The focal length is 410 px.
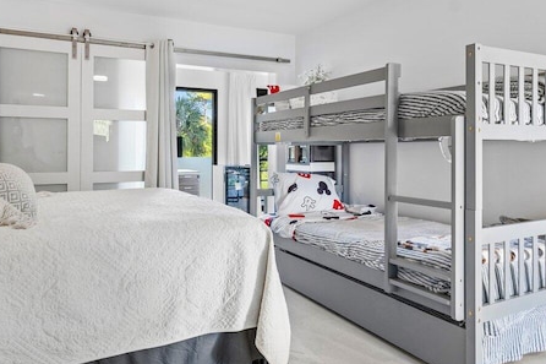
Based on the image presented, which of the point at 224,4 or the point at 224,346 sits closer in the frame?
the point at 224,346

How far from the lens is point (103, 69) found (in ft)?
12.4

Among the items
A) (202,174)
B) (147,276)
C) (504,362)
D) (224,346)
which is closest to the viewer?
(147,276)

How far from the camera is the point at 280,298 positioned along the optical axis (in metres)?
1.84

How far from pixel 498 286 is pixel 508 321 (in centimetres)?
19

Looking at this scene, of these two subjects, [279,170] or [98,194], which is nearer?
[98,194]

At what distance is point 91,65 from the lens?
3.68 m

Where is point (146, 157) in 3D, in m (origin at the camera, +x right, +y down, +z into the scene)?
(-1.27, -0.24, 3.92)

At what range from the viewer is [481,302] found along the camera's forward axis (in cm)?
202

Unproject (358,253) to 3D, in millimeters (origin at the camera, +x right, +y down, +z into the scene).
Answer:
(517, 437, 2636)

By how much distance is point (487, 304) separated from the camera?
81.5 inches

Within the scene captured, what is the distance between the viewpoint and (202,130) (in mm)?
4524

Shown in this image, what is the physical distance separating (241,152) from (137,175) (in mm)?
1224

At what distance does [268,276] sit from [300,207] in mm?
1880

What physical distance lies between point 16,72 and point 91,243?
2810 millimetres

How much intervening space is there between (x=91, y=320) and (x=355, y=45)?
352cm

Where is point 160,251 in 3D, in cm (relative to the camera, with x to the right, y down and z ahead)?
(-45, 28, 158)

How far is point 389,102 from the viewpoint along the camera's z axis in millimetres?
2343

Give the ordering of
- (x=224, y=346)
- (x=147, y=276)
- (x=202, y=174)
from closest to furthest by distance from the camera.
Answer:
(x=147, y=276)
(x=224, y=346)
(x=202, y=174)

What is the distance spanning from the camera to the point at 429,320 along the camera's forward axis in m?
2.21

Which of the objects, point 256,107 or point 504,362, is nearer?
point 504,362

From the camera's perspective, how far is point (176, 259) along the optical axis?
63.4 inches

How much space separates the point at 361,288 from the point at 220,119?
8.52 ft
